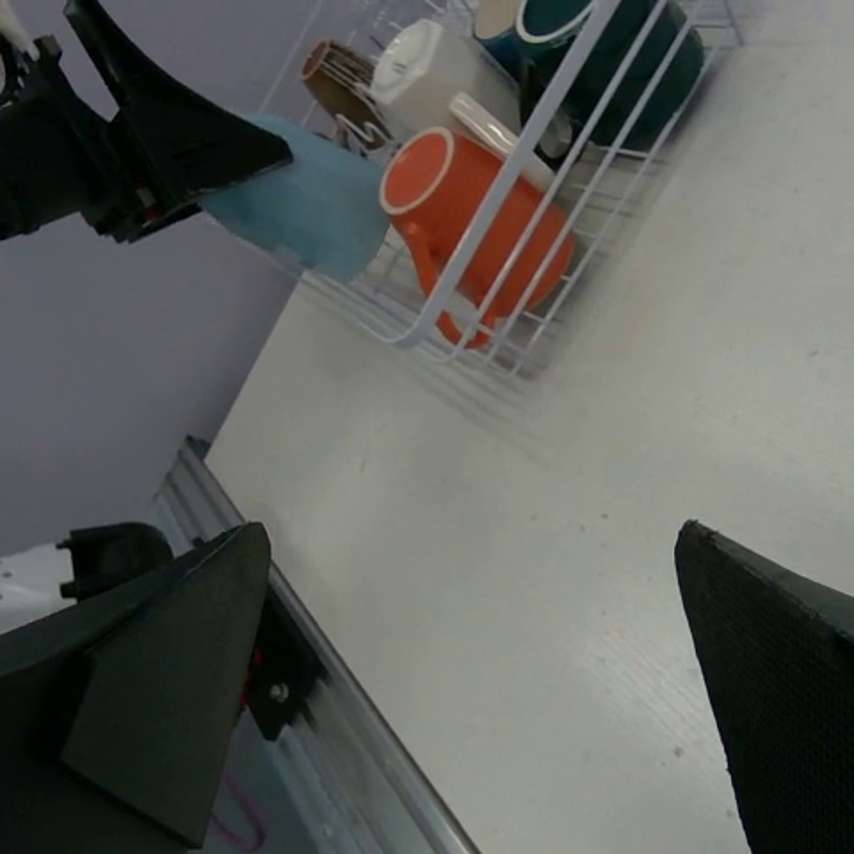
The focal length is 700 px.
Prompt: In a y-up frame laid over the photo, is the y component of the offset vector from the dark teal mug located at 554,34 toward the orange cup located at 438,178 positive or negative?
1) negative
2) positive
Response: 1) negative

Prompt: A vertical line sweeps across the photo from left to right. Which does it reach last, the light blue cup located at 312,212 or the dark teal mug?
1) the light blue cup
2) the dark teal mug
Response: 2) the dark teal mug

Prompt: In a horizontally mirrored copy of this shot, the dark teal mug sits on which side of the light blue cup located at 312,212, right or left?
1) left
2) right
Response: 1) left

